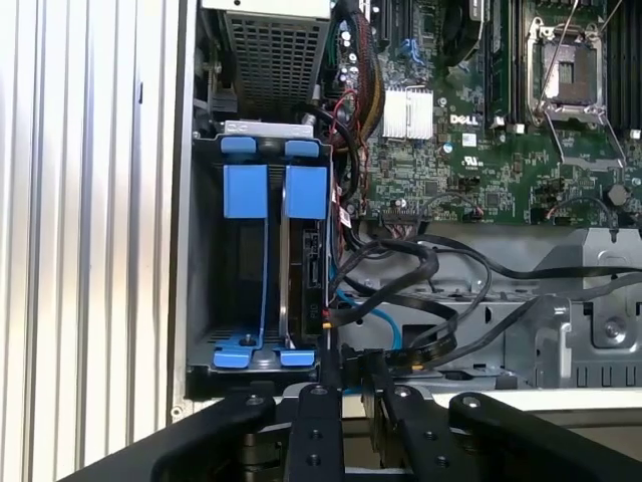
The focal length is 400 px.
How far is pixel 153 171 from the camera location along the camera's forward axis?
1.118ft

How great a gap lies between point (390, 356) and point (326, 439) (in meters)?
0.09

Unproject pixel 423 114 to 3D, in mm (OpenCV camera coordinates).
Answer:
(90, -114, 344)

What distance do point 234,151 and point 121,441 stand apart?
273 mm

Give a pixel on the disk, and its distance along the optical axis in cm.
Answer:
(302, 269), 20.1 cm

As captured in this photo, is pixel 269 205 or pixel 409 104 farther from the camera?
pixel 409 104

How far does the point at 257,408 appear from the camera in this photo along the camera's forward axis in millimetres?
99

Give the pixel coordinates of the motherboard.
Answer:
[471, 151]

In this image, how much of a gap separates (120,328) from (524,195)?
0.37 m

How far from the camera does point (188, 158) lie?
0.590 ft

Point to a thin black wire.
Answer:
(330, 302)

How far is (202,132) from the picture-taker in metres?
0.20

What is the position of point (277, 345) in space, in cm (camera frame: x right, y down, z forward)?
(-2.3, 5.4, 21.6)

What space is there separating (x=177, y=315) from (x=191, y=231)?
3.9 cm

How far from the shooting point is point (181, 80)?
180 millimetres

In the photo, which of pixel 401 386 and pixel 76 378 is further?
pixel 76 378

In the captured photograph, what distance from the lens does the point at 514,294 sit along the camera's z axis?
0.32 m

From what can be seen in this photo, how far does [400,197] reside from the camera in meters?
0.34

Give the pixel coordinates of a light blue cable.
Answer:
(396, 336)

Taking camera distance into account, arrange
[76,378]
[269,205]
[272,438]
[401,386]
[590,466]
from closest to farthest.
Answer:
[590,466] < [272,438] < [401,386] < [269,205] < [76,378]

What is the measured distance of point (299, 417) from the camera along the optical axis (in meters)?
0.10
